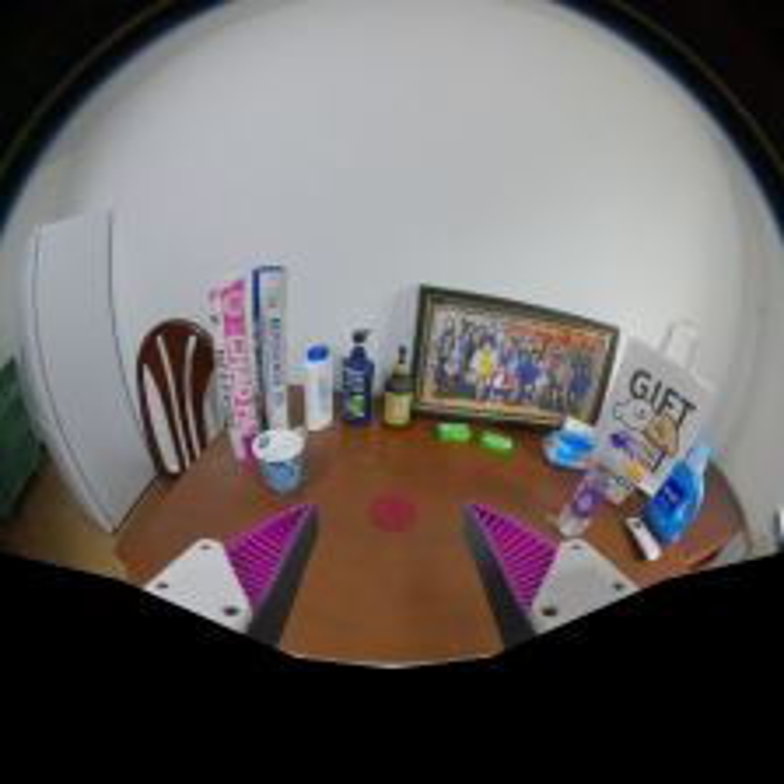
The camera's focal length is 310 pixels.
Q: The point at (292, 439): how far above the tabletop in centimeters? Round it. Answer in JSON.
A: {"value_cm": 10}
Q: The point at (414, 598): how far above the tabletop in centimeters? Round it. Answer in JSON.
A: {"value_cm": 0}
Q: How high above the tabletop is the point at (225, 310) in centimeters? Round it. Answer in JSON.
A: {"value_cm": 33}
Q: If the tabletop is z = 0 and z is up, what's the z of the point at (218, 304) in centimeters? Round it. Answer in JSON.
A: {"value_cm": 34}
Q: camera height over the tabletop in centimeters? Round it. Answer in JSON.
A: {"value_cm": 45}
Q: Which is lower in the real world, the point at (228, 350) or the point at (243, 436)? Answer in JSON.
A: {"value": "point at (243, 436)"}
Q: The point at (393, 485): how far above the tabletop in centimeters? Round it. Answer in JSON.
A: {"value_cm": 0}
